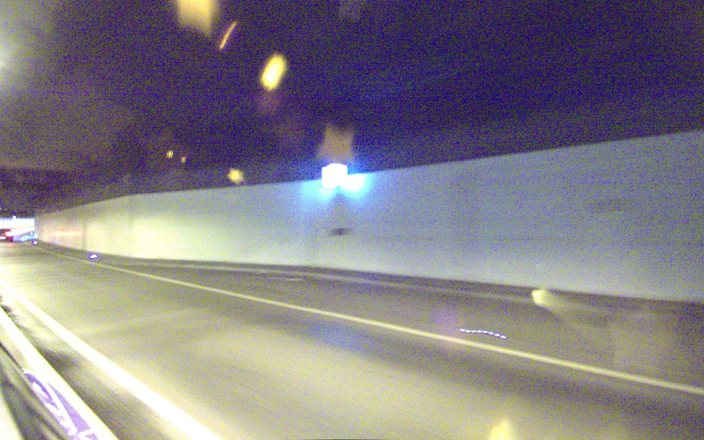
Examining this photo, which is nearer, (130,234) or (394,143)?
(394,143)

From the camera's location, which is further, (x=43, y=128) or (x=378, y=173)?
(x=43, y=128)

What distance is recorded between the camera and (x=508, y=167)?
7.94 m

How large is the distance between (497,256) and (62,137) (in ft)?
53.8

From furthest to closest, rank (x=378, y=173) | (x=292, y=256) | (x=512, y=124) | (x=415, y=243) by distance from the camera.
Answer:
(x=292, y=256) → (x=378, y=173) → (x=415, y=243) → (x=512, y=124)

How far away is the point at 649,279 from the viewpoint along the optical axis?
20.9 feet

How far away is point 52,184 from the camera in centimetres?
3291

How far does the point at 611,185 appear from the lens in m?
6.74

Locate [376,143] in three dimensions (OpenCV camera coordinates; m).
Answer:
(0.85, -2.08, 10.33)

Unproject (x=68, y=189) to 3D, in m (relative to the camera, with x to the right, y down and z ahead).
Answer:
(-20.29, -2.12, 26.67)

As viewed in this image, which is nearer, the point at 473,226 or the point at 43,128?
the point at 473,226

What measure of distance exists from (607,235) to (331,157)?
7.36m

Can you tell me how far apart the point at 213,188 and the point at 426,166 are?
28.4 ft

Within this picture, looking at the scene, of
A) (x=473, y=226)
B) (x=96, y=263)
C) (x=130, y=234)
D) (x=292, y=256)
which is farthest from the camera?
(x=130, y=234)

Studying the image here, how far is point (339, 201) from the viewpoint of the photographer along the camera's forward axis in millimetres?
11172

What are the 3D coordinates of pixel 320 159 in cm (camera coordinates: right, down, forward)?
(-84, -185, 1177)

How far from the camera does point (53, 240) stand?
32.2 m

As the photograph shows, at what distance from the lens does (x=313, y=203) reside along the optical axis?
1193 centimetres

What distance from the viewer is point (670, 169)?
6.20 metres

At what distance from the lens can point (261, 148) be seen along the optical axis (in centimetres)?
1297

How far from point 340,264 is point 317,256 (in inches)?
38.7

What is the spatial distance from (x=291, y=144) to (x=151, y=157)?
7419 mm

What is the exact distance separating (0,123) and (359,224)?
12.8m
